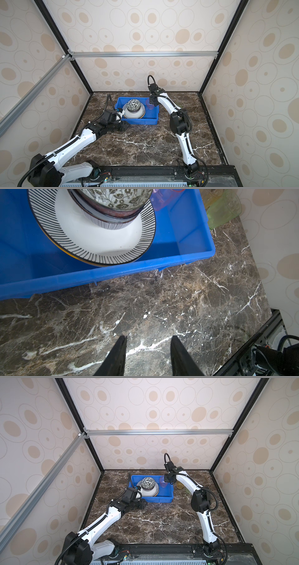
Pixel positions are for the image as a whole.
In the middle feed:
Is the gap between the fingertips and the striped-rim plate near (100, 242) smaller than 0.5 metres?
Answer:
Yes
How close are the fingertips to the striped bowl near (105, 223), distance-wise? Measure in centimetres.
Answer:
Approximately 16.2 centimetres
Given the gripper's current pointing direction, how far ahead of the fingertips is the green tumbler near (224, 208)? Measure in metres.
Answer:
Approximately 0.308 metres
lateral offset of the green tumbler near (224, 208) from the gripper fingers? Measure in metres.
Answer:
0.231 metres right
